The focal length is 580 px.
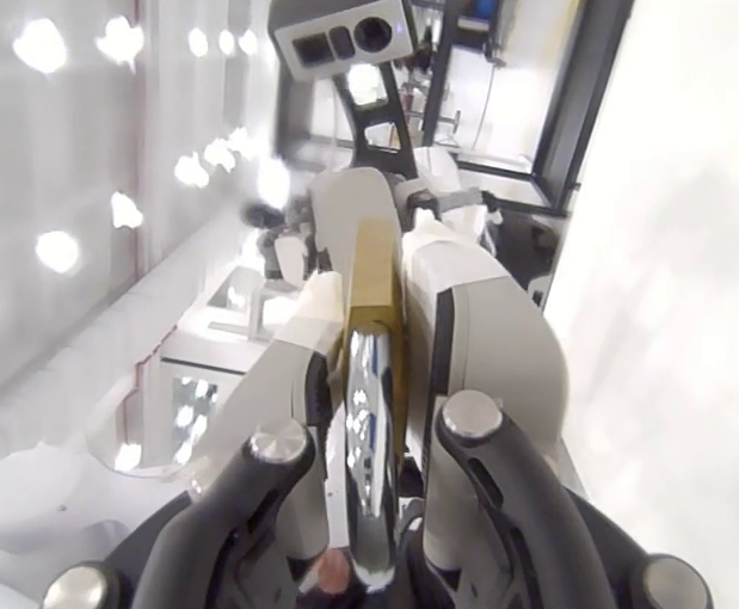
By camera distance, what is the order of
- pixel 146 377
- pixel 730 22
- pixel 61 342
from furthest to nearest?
pixel 146 377, pixel 61 342, pixel 730 22

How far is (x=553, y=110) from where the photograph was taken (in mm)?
1562

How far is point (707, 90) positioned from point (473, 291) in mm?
382

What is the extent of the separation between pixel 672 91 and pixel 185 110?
19.401ft

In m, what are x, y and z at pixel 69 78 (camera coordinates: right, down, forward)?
(-2.335, -1.762, 4.445)

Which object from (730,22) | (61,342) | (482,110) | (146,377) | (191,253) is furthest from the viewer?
(191,253)

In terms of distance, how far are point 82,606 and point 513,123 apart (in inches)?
177.62

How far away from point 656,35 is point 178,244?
610.5cm

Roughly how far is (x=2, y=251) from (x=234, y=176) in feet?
8.85

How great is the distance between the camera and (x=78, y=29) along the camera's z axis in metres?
4.42

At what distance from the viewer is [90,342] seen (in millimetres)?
5135

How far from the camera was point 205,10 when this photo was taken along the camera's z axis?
547.4 cm

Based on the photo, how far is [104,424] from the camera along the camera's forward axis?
499.0 centimetres

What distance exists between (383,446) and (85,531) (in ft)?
1.66

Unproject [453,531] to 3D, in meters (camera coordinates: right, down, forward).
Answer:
(0.013, 0.035, 0.090)

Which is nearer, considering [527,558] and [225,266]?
[527,558]

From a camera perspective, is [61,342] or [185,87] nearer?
[61,342]

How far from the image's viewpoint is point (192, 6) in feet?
17.48

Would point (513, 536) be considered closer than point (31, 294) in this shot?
Yes

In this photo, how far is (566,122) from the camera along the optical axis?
141.0 centimetres

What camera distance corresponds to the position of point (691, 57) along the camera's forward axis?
40.5cm

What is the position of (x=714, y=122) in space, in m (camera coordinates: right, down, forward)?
(0.225, -0.120, 0.361)

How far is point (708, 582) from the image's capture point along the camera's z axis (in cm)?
29.2
